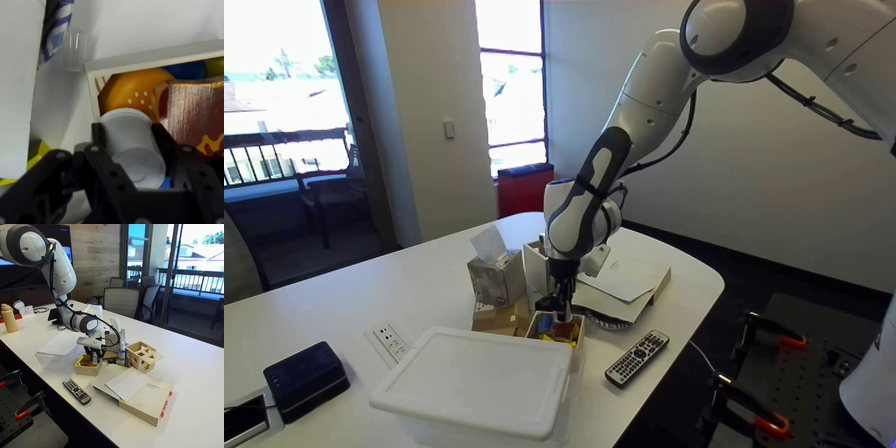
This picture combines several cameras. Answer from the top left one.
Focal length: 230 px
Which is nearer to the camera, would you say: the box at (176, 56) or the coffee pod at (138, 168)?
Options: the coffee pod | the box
the coffee pod
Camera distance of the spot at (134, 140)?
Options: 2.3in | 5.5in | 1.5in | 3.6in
5.5in
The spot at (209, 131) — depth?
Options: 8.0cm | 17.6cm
17.6cm
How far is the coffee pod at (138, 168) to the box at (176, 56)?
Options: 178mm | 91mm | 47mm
91mm
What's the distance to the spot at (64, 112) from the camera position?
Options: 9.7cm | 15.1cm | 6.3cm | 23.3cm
23.3cm
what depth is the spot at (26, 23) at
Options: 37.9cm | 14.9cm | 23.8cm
14.9cm
